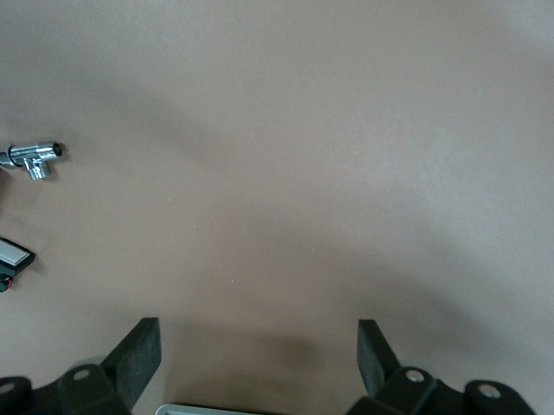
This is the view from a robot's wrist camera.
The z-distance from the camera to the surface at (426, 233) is 411 mm.
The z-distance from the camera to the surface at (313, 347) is 460 mm.
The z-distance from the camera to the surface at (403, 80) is 355 mm.
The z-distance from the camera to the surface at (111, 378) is 112 mm.
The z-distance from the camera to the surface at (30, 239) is 400 mm.
